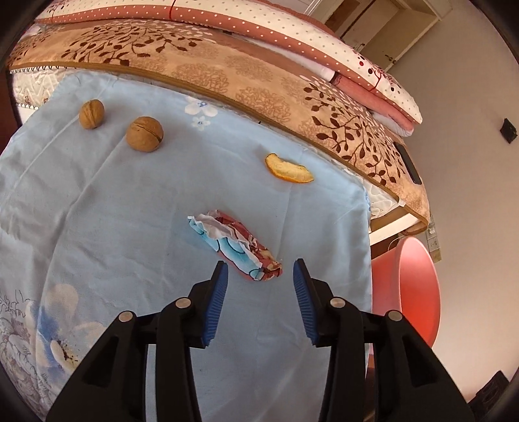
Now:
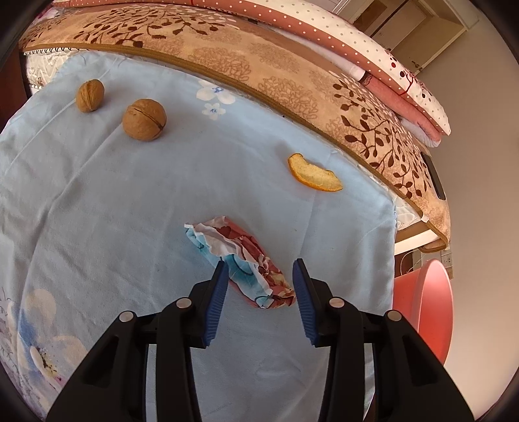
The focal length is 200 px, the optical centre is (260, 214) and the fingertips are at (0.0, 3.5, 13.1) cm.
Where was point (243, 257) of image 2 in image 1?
[236, 237]
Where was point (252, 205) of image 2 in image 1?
[239, 198]
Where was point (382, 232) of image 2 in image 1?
[355, 215]
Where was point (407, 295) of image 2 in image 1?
[387, 269]
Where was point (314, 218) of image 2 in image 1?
[291, 205]
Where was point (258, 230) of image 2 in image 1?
[245, 217]
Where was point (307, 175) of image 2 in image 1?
[282, 171]
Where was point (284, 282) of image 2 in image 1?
[271, 257]
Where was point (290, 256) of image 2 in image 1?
[273, 237]
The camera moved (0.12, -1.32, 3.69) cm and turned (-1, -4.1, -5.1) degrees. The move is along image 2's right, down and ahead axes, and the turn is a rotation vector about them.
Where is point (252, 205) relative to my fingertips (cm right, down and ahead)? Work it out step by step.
Same point in image 1: (239, 198)
Lens distortion: small
Corrected for the turn = (239, 198) rotated by (1, 4.1, 5.1) degrees = (255, 193)
Shift in y = 193 - 205 = -12 px
Pixels from centre = 193 - 214 = -21 px
Depth = (focal length × move down - pixels from centre × move ahead) / shift = (200 × (-1.32) - (-21) × 3.69) / (-12) = (-264 - (-77.49)) / (-12) = -186.51 / (-12) = 15.5 cm
Right of the camera = (x - centre x) × depth / focal length = (252 - 260) × 15.5 / 200 = -0.6 cm
Down from the camera = (y - centre y) × depth / focal length = (205 - 214) × 15.5 / 200 = -0.7 cm
From the fingertips = (right, down, depth) - fingertips = (-0.6, -0.7, 15.5) - (0.0, 3.5, 13.1) = (-0.6, -4.2, 2.4) cm
Between the fingers? no
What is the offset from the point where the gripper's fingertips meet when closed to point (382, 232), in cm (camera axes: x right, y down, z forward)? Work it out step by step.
Same point in image 1: (355, 215)
Lens distortion: too large to triangulate
Depth ≈ 21.7 cm
Right of the camera ≈ 15.3 cm
Down from the camera ≈ 2.3 cm
From the fingertips = (right, down, depth) - fingertips = (15.3, 2.3, 21.7) - (0.0, 3.5, 13.1) = (15.3, -1.2, 8.6) cm
Between the fingers? no
